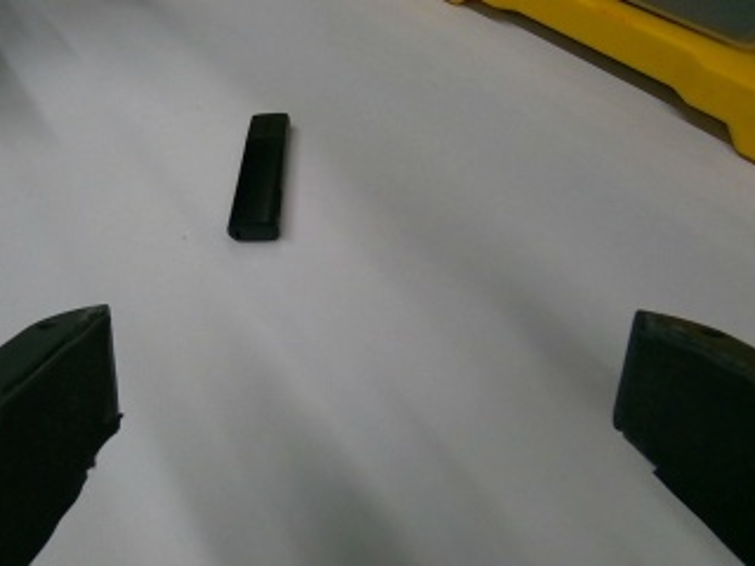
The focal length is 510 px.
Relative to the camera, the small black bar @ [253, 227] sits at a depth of 18 cm.
